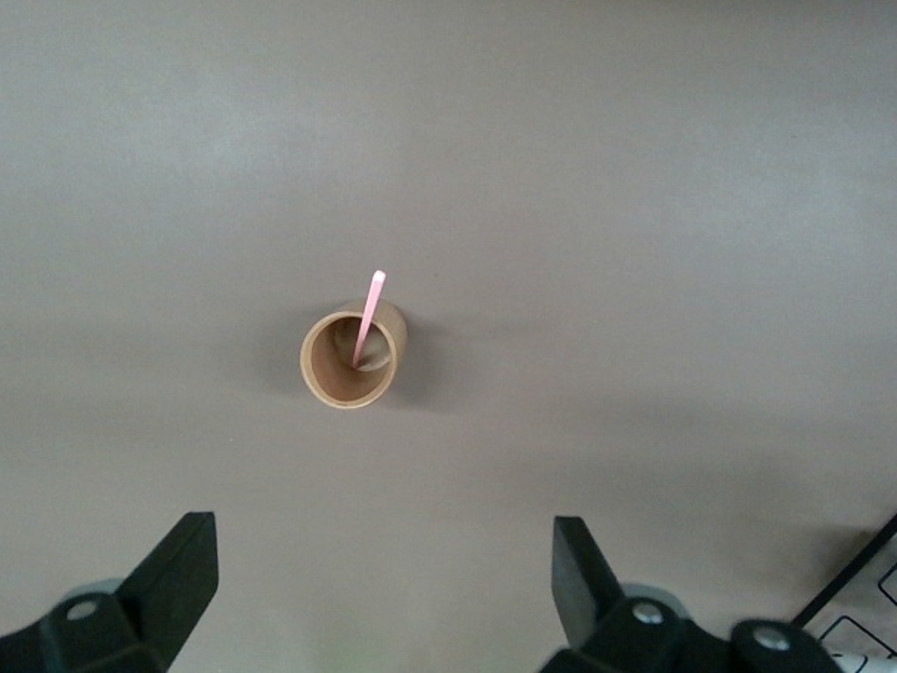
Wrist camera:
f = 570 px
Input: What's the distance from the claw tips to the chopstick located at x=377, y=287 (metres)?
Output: roughly 0.245 metres
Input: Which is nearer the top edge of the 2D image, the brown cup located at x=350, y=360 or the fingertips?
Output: The brown cup located at x=350, y=360 is closer to the top edge than the fingertips.
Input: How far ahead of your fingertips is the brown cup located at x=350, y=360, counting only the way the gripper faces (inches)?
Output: I'd say 16.4 inches.
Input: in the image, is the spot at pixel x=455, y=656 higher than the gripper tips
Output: No.
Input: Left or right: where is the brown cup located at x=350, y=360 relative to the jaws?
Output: It's left for the brown cup located at x=350, y=360.
